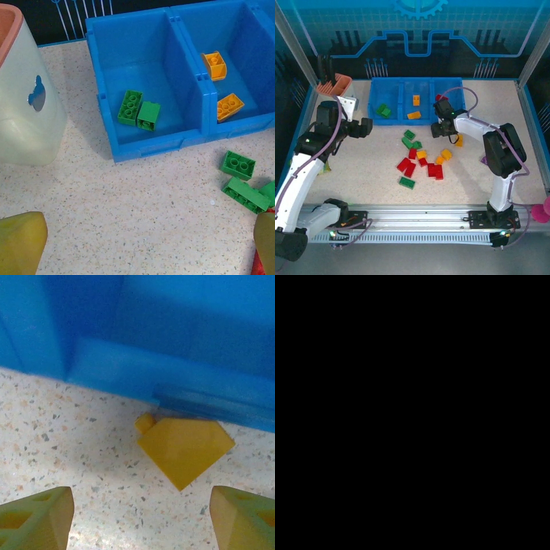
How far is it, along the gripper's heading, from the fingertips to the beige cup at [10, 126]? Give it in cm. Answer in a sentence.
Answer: Depth-wise, along the approach, the beige cup at [10, 126] lies in front of the fingers by 17.9 cm.
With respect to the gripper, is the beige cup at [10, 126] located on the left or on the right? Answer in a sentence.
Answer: For alignment with the beige cup at [10, 126], the direction of travel is left.
